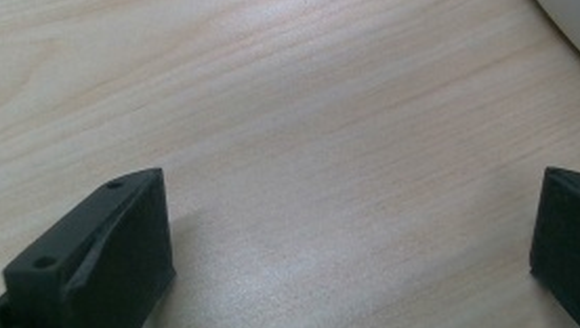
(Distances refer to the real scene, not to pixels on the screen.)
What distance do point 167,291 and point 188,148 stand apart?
0.122ft

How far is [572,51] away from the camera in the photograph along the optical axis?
13.5 centimetres

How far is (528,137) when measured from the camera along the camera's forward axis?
0.397 ft

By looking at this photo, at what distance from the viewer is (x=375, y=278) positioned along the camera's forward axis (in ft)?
0.344

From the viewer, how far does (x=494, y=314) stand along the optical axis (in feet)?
0.329

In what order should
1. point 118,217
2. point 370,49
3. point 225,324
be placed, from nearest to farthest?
point 118,217 < point 225,324 < point 370,49

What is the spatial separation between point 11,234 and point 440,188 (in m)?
0.106

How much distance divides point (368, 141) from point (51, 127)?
86 mm

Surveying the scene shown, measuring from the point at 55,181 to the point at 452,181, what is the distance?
0.334 ft

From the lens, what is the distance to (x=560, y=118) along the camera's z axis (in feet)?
0.406

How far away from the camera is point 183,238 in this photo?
4.36 inches

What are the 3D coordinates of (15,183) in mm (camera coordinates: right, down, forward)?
(-70, 5, 118)

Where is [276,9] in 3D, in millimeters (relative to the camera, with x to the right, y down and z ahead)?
(-4, -49, 144)

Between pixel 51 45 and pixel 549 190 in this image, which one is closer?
pixel 549 190

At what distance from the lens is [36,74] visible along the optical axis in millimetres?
134

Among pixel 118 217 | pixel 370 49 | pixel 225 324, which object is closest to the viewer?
pixel 118 217

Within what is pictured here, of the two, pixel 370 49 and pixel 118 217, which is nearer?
pixel 118 217

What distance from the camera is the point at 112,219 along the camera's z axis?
0.073 meters

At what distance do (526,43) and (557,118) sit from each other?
0.028 meters

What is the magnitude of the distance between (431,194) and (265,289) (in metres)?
0.047

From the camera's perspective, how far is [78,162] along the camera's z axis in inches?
4.75

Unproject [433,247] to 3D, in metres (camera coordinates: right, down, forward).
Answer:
(0.035, 0.020, 0.108)

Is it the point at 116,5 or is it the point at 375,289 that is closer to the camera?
the point at 375,289
